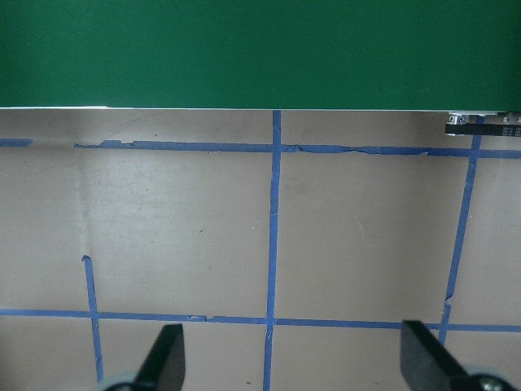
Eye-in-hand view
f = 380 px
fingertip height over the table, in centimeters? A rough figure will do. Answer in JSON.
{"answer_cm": 31}
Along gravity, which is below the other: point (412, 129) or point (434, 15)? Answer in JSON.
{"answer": "point (412, 129)"}
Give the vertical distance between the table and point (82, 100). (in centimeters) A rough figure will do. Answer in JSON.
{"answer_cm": 7}
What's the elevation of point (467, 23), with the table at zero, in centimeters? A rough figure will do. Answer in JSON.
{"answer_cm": 7}
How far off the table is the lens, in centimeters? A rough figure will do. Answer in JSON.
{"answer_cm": 45}
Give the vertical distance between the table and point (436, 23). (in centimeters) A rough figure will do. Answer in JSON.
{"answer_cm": 7}
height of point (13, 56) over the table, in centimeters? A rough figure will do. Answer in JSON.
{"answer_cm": 7}
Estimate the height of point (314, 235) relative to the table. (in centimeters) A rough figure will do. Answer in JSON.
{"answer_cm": 0}
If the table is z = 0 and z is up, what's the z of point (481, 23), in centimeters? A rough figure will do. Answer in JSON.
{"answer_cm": 7}
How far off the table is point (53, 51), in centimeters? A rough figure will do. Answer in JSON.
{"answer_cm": 7}
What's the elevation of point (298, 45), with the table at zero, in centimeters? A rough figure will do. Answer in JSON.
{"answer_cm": 7}
